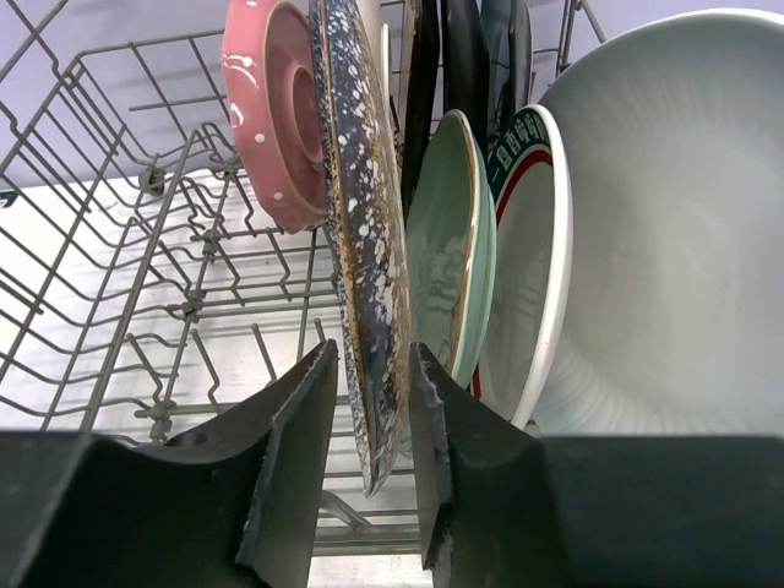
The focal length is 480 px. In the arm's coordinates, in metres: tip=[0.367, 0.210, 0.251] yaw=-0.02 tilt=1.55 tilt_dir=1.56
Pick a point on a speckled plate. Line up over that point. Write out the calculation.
Speckled plate: at (365, 213)
Where the gripper would land: (372, 354)
Gap right in the picture ≈ 0.004 m
Gap up in the picture ≈ 0.025 m
Picture right, in the arm's axes = (cos(yaw), sin(yaw)) = (cos(-0.02), sin(-0.02)) = (1.000, -0.020)
Picture up, in the arm's axes = (-sin(yaw), cos(yaw)) = (0.020, 1.000)
Move = gap right · picture right + gap up · picture up = 0.004 · (1.000, -0.020) + 0.025 · (0.020, 1.000) = (0.005, 0.025) m
Goal = tip + move = (0.367, 0.210) + (0.005, 0.025) = (0.372, 0.235) m
Distance to move = √(0.005² + 0.025²) = 0.025 m
Lined up before moving (within 0.02 m)? 0.025 ≥ 0.02, so no
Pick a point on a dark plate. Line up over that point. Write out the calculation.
Dark plate: at (467, 60)
Where the gripper would land: (372, 354)
Gap right in the picture ≈ 0.046 m
Gap up in the picture ≈ 0.196 m
Picture right, in the arm's axes = (cos(yaw), sin(yaw)) = (cos(-0.02), sin(-0.02)) = (1.000, -0.020)
Picture up, in the arm's axes = (-sin(yaw), cos(yaw)) = (0.020, 1.000)
Move = gap right · picture right + gap up · picture up = 0.046 · (1.000, -0.020) + 0.196 · (0.020, 1.000) = (0.050, 0.195) m
Goal = tip + move = (0.367, 0.210) + (0.050, 0.195) = (0.417, 0.405) m
Distance to move = √(0.050² + 0.195²) = 0.201 m
Lined up before moving (within 0.02 m)? 0.201 ≥ 0.02, so no
